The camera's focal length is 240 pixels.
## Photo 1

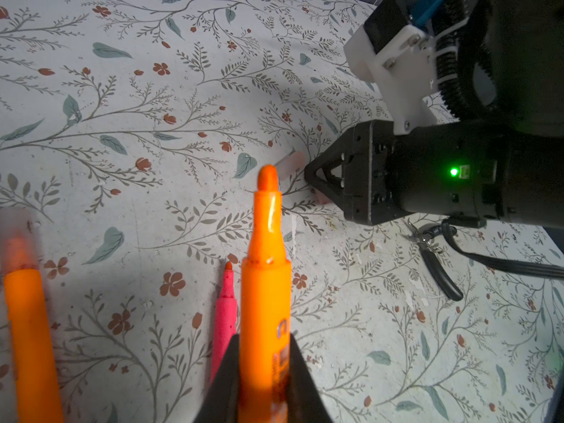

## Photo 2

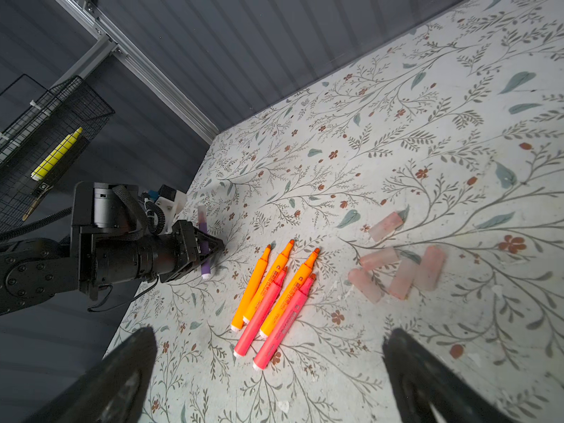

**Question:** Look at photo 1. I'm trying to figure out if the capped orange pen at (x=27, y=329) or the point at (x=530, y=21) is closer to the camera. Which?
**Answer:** The point at (x=530, y=21).

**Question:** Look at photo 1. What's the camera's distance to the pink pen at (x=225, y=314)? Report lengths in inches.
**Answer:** 6.2 inches.

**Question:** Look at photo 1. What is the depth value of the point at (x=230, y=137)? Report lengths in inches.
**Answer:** 9.2 inches.

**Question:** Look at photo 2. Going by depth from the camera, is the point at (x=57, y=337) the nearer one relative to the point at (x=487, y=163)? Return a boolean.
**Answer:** False

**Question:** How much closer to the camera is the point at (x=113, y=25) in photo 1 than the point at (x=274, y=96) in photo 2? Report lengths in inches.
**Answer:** 17.5 inches.

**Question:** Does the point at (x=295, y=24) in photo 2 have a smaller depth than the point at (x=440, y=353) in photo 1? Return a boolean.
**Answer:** False

